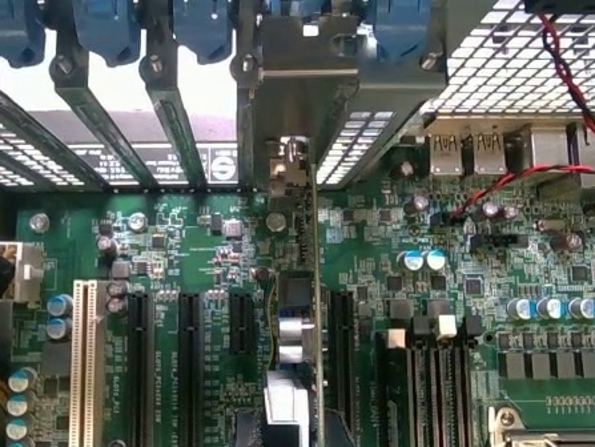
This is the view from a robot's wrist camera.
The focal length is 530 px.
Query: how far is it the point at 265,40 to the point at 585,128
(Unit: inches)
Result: ~6.0 in
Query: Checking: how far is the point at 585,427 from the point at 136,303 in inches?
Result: ~7.5 in
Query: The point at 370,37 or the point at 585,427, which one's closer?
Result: The point at 370,37
